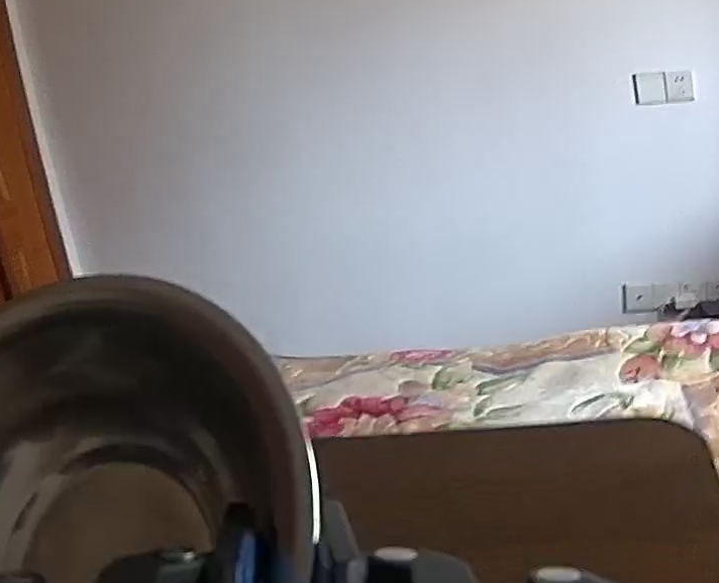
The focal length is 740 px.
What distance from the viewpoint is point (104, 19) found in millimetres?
2128

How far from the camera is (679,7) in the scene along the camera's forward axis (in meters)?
1.753

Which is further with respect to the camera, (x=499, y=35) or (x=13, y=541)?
(x=499, y=35)

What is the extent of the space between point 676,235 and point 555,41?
2.032 feet

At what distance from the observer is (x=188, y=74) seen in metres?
2.131

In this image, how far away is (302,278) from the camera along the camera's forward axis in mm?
2261

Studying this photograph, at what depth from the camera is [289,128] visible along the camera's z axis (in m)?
2.120

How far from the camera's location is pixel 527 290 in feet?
6.909

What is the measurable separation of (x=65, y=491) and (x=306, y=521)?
8.1 centimetres

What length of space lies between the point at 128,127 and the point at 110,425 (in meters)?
2.232

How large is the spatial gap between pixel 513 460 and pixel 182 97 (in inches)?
77.78

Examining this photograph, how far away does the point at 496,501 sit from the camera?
0.373 m

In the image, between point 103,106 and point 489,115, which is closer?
point 489,115

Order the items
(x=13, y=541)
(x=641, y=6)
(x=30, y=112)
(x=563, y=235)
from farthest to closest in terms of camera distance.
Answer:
1. (x=30, y=112)
2. (x=563, y=235)
3. (x=641, y=6)
4. (x=13, y=541)

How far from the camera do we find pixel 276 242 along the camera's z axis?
2.244 meters

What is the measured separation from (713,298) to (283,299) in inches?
50.95

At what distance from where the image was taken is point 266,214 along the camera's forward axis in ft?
7.290

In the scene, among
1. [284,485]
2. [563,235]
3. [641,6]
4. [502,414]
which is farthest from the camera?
[563,235]

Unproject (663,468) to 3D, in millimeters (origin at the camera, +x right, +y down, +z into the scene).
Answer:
(164, 91, 367)

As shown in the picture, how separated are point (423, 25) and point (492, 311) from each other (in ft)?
2.733

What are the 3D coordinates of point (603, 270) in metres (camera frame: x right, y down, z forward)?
(0.690, -0.065, 2.032)

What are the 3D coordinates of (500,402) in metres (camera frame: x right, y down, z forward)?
(0.239, 0.185, 1.233)
